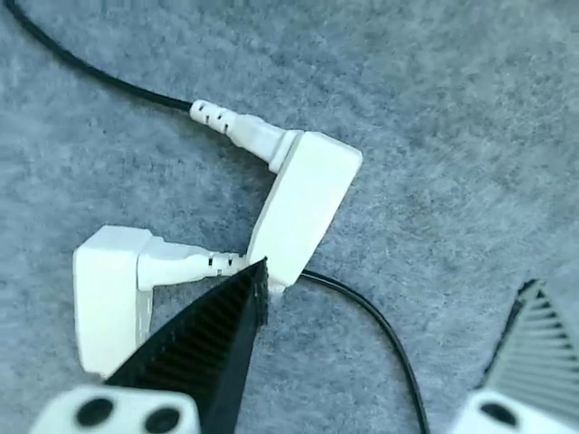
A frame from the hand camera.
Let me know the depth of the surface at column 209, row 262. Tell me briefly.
14.7 cm.
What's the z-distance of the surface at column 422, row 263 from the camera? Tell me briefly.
Approximately 15.5 cm.
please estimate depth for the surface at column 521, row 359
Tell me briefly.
The depth is 8.4 cm.
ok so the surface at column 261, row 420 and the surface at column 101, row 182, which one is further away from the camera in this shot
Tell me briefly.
The surface at column 261, row 420 is farther.
